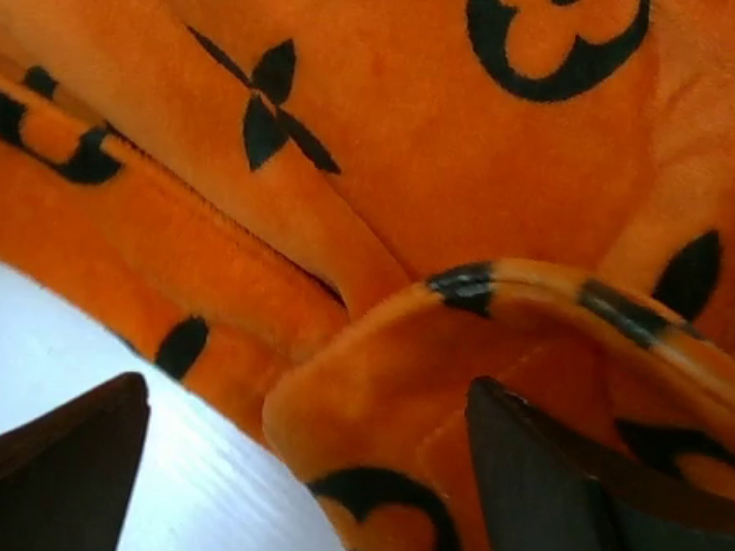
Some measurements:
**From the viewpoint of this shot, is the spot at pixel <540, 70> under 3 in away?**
no

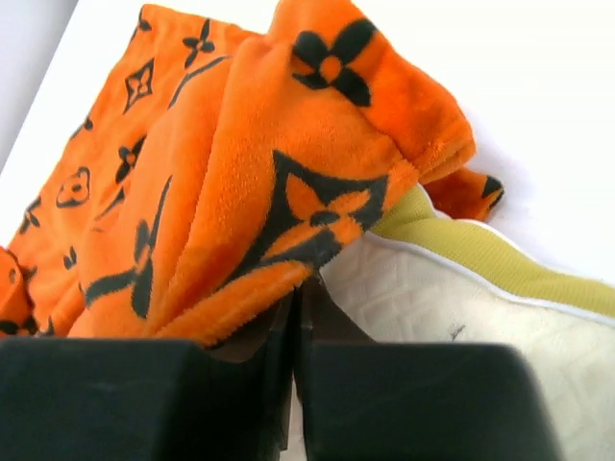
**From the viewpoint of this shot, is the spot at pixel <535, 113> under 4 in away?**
no

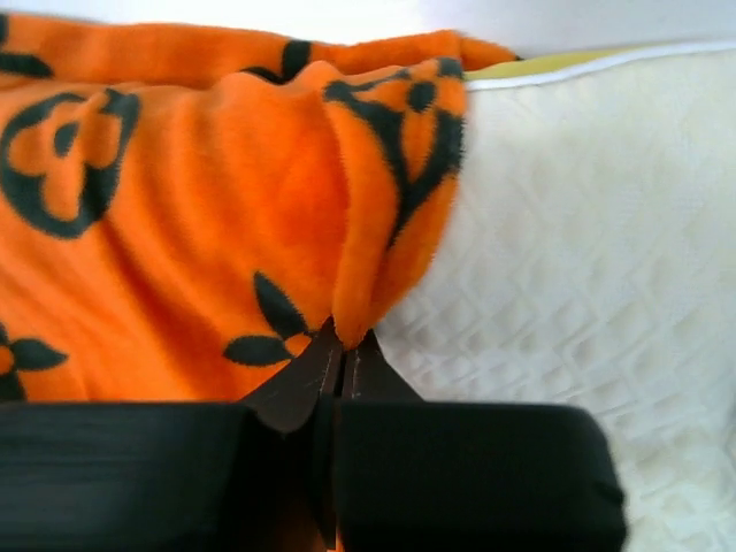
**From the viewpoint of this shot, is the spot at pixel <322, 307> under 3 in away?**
no

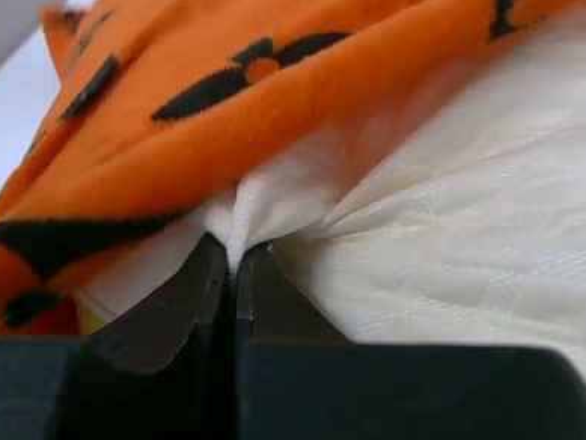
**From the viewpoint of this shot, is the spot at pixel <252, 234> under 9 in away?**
yes

